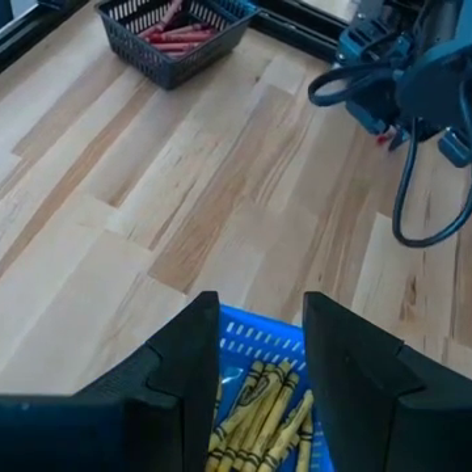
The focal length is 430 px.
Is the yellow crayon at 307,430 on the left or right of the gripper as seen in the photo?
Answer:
Right.
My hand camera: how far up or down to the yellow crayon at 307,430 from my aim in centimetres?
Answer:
18 cm down.
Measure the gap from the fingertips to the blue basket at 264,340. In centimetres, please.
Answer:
20 cm.
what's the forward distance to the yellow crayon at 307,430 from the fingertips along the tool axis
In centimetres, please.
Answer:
14 cm.
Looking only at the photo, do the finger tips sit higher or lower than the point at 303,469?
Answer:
Higher.
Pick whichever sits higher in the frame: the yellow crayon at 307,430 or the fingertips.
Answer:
The fingertips.
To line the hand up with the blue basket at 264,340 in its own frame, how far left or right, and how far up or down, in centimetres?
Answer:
2 cm right / 12 cm down.
